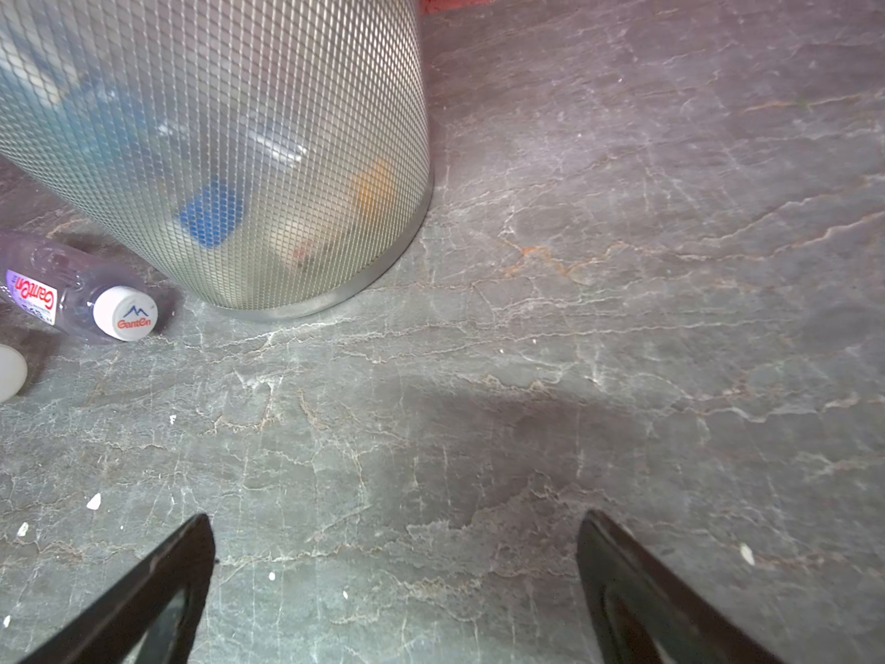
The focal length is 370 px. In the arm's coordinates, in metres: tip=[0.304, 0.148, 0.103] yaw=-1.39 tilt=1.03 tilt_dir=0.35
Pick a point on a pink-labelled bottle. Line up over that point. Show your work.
Pink-labelled bottle: at (77, 291)
Spot straight below the gripper: (440, 548)
Gap right in the picture ≈ -0.217 m
Gap up in the picture ≈ 0.136 m
Picture right, in the arm's axes = (cos(yaw), sin(yaw)) = (cos(-1.39), sin(-1.39)) = (0.180, -0.984)
Picture up, in the arm's axes = (-sin(yaw), cos(yaw)) = (0.984, 0.180)
Move = gap right · picture right + gap up · picture up = -0.217 · (0.180, -0.984) + 0.136 · (0.984, 0.180) = (0.095, 0.238) m
New position = tip + move = (0.304, 0.148) + (0.095, 0.238) = (0.399, 0.386) m
Distance to move = √(0.095² + 0.238²) = 0.256 m
Lined up before the move (within 0.02 m)? 0.256 ≥ 0.02, so no
